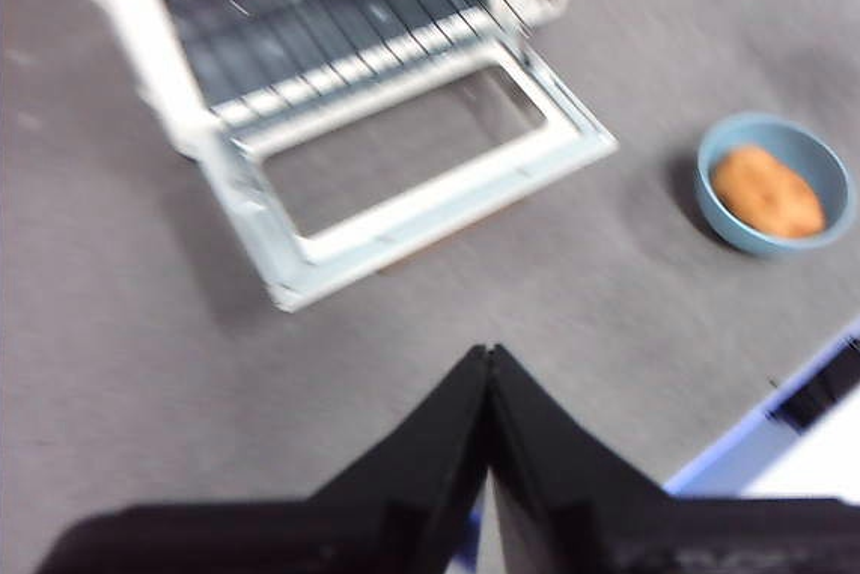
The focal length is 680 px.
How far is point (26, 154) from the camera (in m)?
0.541
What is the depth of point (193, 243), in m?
0.518
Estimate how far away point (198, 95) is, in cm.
48.5
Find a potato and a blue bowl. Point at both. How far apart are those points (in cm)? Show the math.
Potato: at (758, 190), depth ≈ 52.6 cm
Blue bowl: at (782, 137), depth ≈ 57.2 cm
Difference across the image ≈ 6.0 cm
Depth difference = 57.2 - 52.6 = 4.6 cm
Straight-line distance = √(difference across the image² + depth difference²) = √(6.0² + 4.6²) = 7.6 cm
